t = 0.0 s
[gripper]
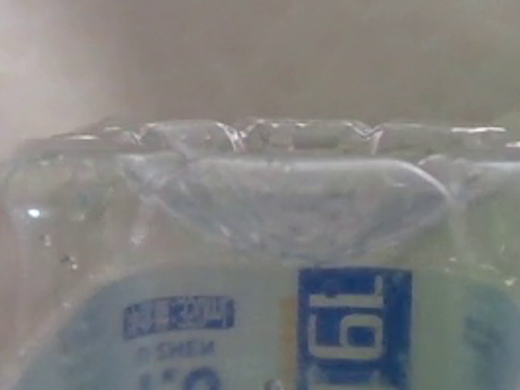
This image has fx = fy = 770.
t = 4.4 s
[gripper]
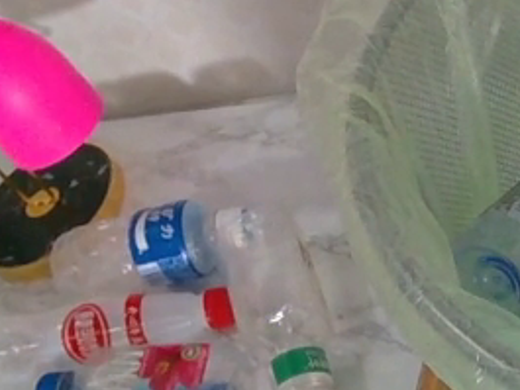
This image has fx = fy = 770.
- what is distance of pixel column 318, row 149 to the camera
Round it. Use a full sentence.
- Relative to the camera, pixel column 318, row 149 sits at a depth of 26 cm.
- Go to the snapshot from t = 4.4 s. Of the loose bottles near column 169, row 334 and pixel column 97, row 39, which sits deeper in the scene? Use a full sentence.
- Of the loose bottles near column 169, row 334 and pixel column 97, row 39, the one farther from the camera is pixel column 97, row 39.
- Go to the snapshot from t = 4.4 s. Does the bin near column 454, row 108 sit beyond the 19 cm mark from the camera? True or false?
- True
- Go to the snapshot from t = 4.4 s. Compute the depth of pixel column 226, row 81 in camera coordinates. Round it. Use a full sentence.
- Measured from the camera, pixel column 226, row 81 is 77 cm away.
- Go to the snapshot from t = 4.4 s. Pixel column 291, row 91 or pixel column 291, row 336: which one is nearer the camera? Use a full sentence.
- Looking at pixel column 291, row 91 and pixel column 291, row 336, the camera sits closer to pixel column 291, row 336.
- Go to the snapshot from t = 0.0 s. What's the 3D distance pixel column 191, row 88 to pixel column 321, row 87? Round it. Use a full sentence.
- The distance from pixel column 191, row 88 to pixel column 321, row 87 is 10 cm.
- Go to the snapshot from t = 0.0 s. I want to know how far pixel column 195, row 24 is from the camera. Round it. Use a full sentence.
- Relative to the camera, pixel column 195, row 24 sits at a depth of 52 cm.
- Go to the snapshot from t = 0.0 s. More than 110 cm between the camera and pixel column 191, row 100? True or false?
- False
